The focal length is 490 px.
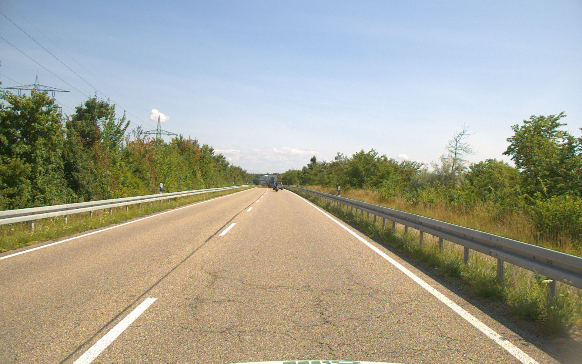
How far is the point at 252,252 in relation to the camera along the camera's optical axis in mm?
10502

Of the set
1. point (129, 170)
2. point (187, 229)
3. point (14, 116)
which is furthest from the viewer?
point (129, 170)

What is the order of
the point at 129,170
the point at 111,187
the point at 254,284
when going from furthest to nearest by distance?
the point at 129,170 → the point at 111,187 → the point at 254,284

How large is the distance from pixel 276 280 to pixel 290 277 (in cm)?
34

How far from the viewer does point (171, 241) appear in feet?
40.9

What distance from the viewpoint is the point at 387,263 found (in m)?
9.11

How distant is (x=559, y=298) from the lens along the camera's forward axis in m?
5.43

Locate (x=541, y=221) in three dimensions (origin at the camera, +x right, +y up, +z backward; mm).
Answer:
(6988, -1155, -13896)

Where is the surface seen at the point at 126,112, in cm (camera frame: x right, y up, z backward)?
(-1027, 387, -2967)

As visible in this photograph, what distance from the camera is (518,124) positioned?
21088 mm

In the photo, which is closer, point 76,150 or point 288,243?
point 288,243

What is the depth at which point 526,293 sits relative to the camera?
5.82m

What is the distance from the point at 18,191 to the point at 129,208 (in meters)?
4.19

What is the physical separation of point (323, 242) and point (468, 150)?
31.7 meters

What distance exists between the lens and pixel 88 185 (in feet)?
76.3

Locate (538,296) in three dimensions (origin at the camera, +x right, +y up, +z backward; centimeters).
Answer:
(280, -130, -565)

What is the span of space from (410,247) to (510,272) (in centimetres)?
272

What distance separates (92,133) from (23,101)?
624 centimetres

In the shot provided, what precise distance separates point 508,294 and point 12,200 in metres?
17.1

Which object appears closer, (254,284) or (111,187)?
(254,284)

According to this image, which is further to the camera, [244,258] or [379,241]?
[379,241]

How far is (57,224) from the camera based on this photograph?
13.8 m

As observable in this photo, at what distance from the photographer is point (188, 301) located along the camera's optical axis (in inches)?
249
